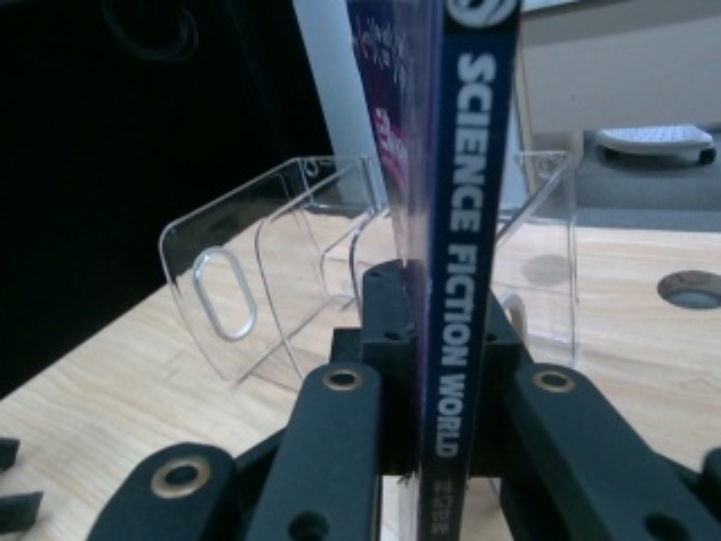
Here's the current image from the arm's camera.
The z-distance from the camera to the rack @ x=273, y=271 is 0.41 m.
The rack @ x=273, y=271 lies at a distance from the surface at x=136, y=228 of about 1.22 m.
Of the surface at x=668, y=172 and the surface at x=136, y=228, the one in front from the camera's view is the surface at x=136, y=228.
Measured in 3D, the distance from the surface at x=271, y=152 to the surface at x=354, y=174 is 1.39 m.
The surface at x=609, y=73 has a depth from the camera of 1.34 m.
